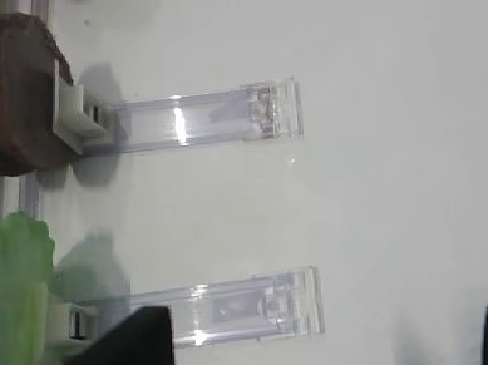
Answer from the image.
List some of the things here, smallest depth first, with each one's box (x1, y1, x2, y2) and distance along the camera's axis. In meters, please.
- clear plastic strip: [79, 267, 324, 346]; 0.352 m
- clear plastic strip: [84, 79, 302, 156]; 0.391 m

